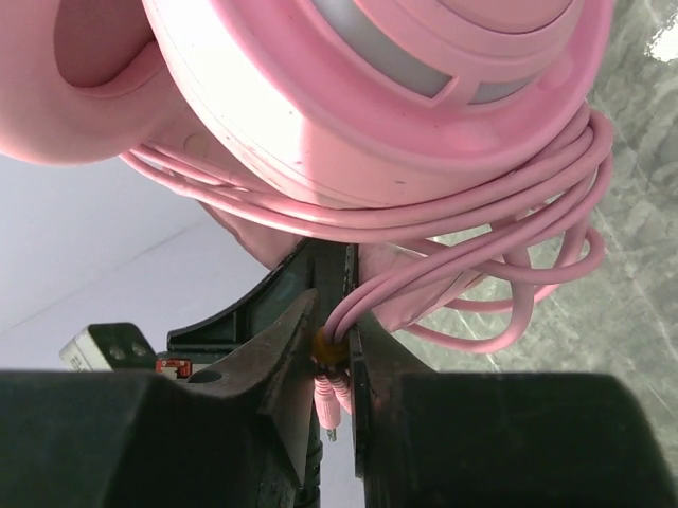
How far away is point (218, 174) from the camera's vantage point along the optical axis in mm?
125

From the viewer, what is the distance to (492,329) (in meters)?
0.43

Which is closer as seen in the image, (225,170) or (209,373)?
(209,373)

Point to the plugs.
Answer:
[329, 395]

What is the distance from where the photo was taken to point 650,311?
0.28m

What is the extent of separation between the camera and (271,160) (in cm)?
8.4

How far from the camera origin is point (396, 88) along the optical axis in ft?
0.25

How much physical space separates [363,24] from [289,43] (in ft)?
0.04

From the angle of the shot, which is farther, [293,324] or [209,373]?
[293,324]

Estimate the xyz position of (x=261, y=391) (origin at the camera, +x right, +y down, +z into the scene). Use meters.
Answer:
(-0.014, 0.023, 0.068)

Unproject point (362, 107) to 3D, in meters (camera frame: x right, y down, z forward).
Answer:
(0.003, -0.026, 0.075)

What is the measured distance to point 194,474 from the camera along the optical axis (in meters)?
0.04

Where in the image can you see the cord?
(509, 254)

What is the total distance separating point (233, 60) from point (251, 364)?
0.06 meters

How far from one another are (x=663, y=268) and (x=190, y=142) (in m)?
0.28

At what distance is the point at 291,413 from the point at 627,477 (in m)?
0.07

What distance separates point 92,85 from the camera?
110mm

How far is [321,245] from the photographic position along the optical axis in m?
0.23

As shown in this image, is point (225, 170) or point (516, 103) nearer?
point (516, 103)
